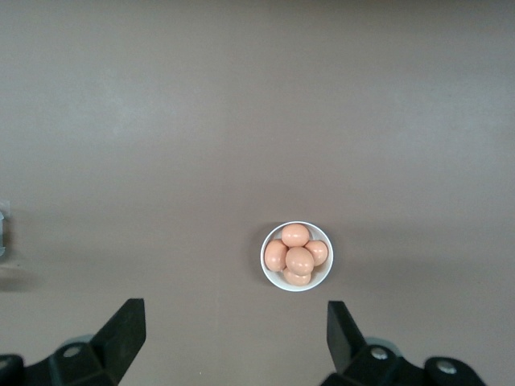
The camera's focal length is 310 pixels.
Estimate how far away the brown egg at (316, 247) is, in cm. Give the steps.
Physical size: about 3.9 cm
Edges: (312, 240), (324, 261)
Apparent size = sqrt((324 - 312)^2 + (261 - 240)^2) = 24 px
Distance = focal length * physical size / apparent size = 310 * 3.9 / 24 = 50.4 cm
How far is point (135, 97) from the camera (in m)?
0.52
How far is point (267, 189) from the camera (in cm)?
54.3
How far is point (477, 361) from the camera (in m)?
0.58
